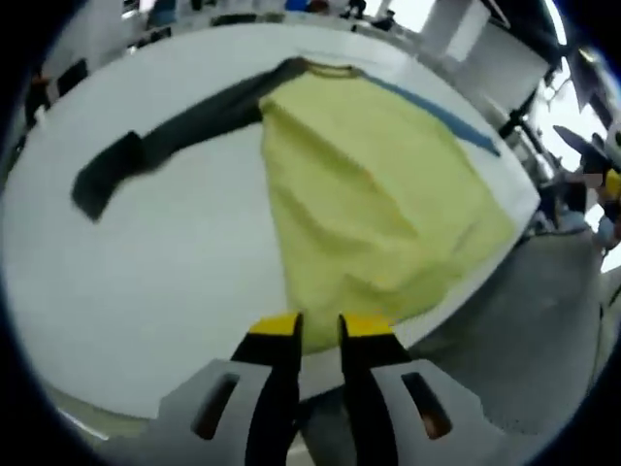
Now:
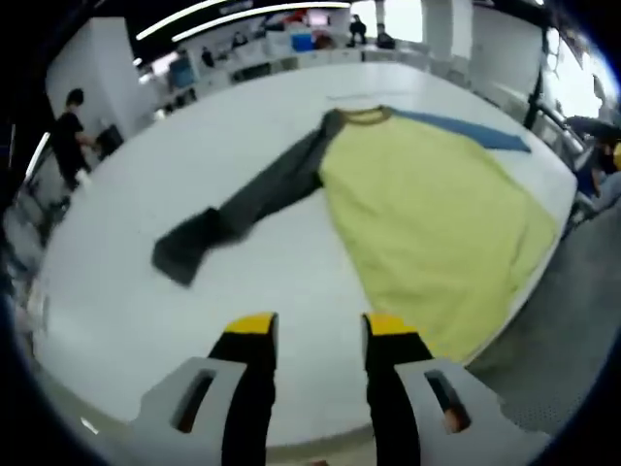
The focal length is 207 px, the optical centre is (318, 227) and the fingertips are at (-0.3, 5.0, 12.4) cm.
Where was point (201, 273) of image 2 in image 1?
[111, 206]
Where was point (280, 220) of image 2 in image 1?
[202, 151]
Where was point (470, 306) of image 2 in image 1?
[403, 281]
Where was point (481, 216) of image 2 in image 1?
[434, 191]
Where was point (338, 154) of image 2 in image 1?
[284, 95]
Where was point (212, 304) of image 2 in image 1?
[113, 241]
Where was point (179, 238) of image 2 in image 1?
[99, 167]
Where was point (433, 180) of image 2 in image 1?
[385, 141]
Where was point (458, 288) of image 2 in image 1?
[392, 257]
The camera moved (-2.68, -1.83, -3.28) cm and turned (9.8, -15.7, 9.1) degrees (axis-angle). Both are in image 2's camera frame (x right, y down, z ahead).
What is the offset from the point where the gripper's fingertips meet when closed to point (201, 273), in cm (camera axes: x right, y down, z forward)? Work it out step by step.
In image 1: (111, 206)
Lens distortion: too large to triangulate
Depth by eye ≈ 20.5 cm
Right of the camera ≈ -13.4 cm
Down from the camera ≈ 5.3 cm
Offset = (right, down, depth) - fingertips = (-13.4, 5.3, 20.5) - (-0.3, 5.0, 12.4) = (-13.1, 0.3, 8.1) cm
Would the fingertips close on that exact spot? no
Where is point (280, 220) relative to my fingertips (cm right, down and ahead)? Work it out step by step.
In image 1: (202, 151)
Lens distortion: too large to triangulate
Depth by eye ≈ 24.0 cm
Right of the camera = (x - centre x) · depth / focal length = (280 - 318) · 24.0 / 207 = -4.4 cm
Down from the camera = (y - centre y) · depth / focal length = (220 - 227) · 24.0 / 207 = -0.8 cm
Offset = (right, down, depth) - fingertips = (-4.4, -0.8, 24.0) - (-0.3, 5.0, 12.4) = (-4.1, -5.8, 11.6) cm
Would the fingertips close on that exact spot? no
